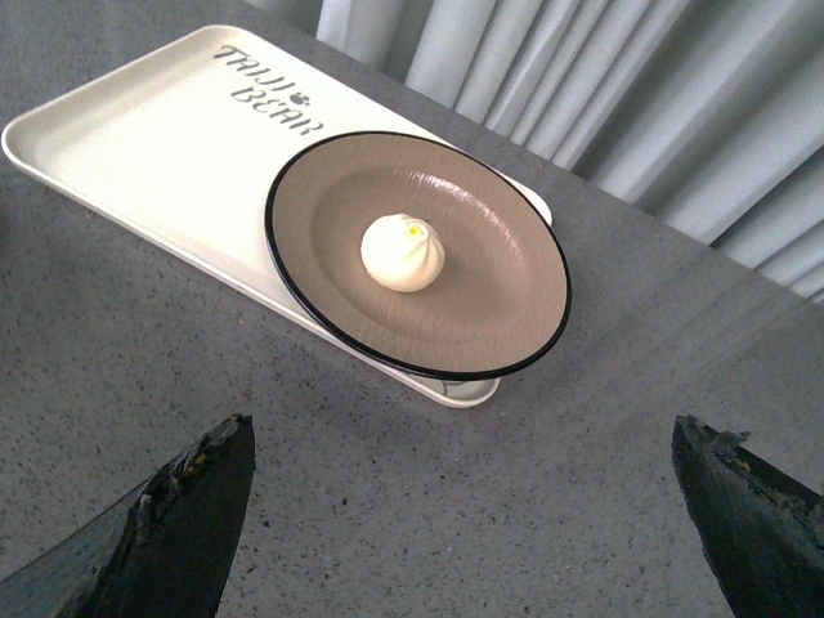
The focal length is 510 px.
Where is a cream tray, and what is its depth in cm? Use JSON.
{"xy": [143, 135], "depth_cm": 39.8}
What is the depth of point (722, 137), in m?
0.519
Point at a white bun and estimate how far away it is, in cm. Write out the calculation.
Pixel: (402, 252)
Edge pixels: (361, 240), (442, 267)
Apparent span = sqrt((442 - 361)**2 + (267 - 240)**2) = 85 px
True span ~ 5.7 cm
Distance from the camera = focal length * true span / apparent span = 510 * 5.7 / 85 = 34.2 cm
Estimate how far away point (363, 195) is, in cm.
38.7
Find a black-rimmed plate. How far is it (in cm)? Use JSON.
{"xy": [489, 310], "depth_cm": 36.4}
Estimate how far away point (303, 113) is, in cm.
47.6
